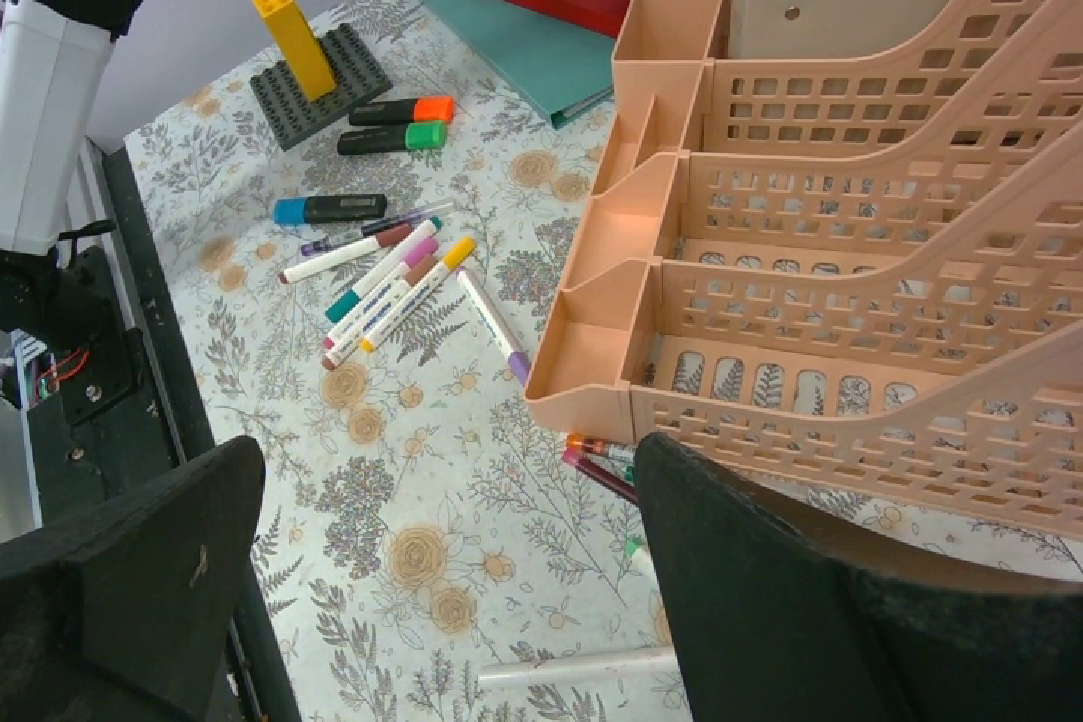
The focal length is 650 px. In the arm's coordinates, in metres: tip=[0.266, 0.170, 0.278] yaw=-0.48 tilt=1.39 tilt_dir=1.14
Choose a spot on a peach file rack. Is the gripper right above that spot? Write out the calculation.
Peach file rack: pixel (877, 382)
Going straight down, the gripper lands at: (589, 617)
Gap right in the image ~ 0.185 m
Gap up in the image ~ 0.122 m
Image right, in the arm's axes = (cos(yaw), sin(yaw)) = (cos(-0.48), sin(-0.48)) = (0.887, -0.462)
Image up, in the arm's axes = (-sin(yaw), cos(yaw)) = (0.462, 0.887)
Move = gap right * image right + gap up * image up = 0.185 * (0.887, -0.462) + 0.122 * (0.462, 0.887) = (0.220, 0.023) m
Goal = tip + move = (0.266, 0.170) + (0.220, 0.023) = (0.486, 0.193) m
Length of the move = sqrt(0.220**2 + 0.023**2) = 0.221 m
Lined up (within 0.02 m)? 0.221 >= 0.02, so no
